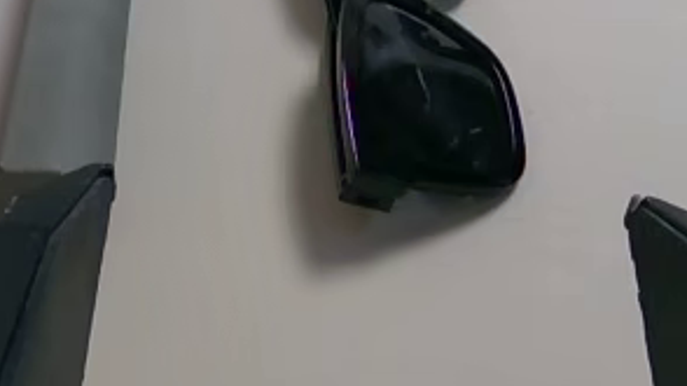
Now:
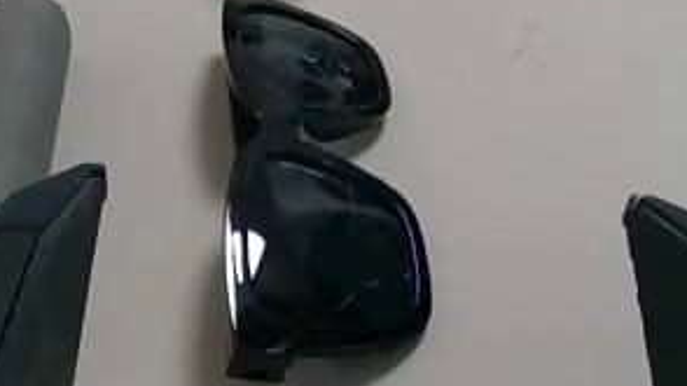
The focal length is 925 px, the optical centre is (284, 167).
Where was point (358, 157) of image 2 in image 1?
[450, 12]
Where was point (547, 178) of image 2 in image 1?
[629, 57]
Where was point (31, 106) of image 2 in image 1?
out of view
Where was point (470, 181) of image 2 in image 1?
[554, 51]
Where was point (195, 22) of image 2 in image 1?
out of view
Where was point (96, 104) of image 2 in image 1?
out of view
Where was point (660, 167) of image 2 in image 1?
out of view
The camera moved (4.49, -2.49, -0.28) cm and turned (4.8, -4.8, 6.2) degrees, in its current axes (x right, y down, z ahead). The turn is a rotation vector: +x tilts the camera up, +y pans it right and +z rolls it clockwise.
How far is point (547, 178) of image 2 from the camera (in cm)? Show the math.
Same point in image 1: (629, 57)
Lens distortion: small
With the camera's turn undone = (629, 57) rotated by (-4.8, 4.8, -6.2) degrees = (707, 91)
Parallax in x = 707 - 547 = 160 px
Pixels from centre = 707 - 284 = 423 px
Depth = (focal length * move right - pixels from centre * move ahead) / parallax = (925 * 4.49 - 423 * (-0.28)) / 160 = (4153.25 - (-118.44)) / 160 = 4271.69 / 160 = 26.7 cm
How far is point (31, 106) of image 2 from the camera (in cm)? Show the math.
Same point in image 1: out of view, so can't triangulate
Estimated depth ≈ 27.3 cm
